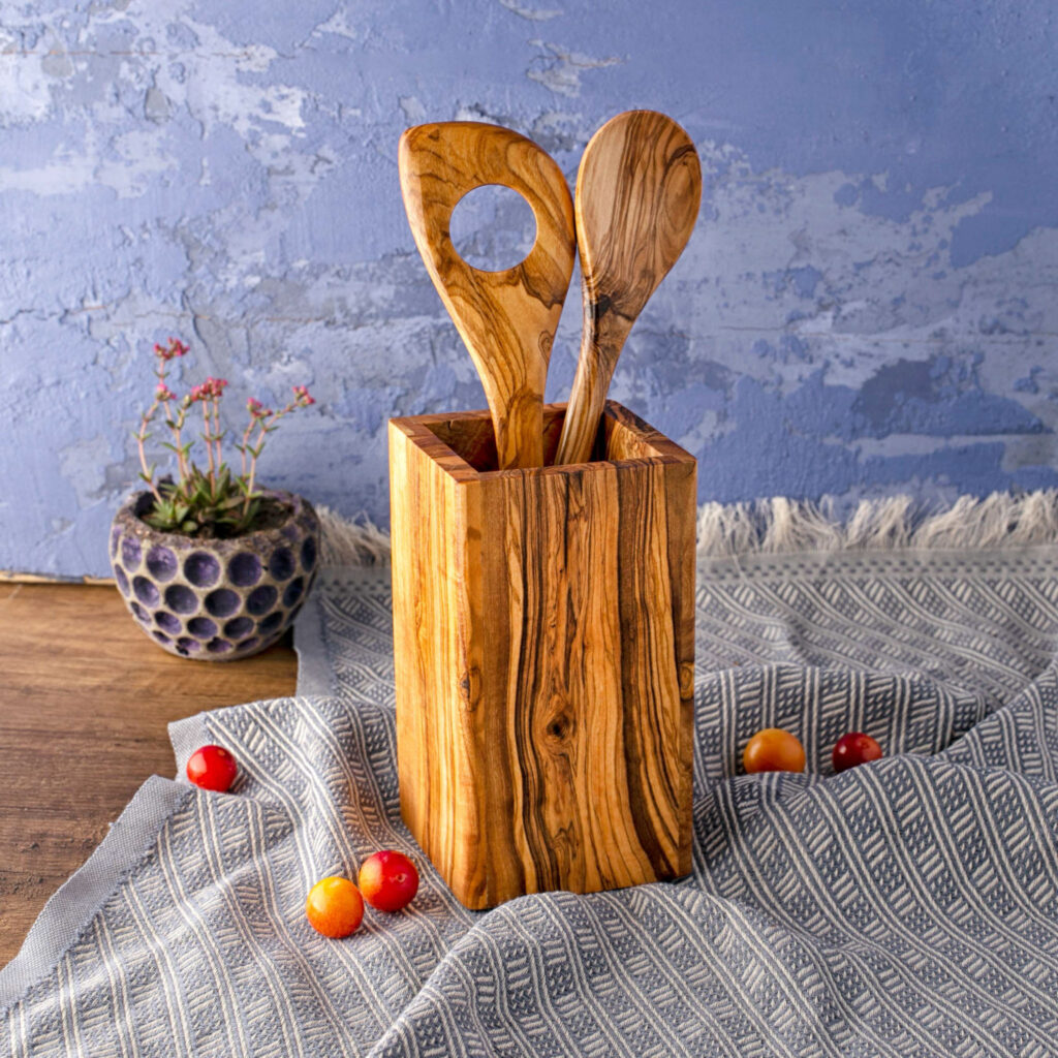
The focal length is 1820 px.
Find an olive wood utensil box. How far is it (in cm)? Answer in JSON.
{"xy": [541, 655], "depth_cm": 75.6}
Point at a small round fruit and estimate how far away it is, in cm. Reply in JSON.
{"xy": [389, 880], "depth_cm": 78.4}
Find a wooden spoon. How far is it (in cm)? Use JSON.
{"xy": [624, 247], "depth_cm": 74.2}
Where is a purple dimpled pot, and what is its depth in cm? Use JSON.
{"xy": [214, 581], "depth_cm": 99.8}
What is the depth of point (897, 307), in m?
1.124
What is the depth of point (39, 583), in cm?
116.2
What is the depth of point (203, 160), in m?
1.066
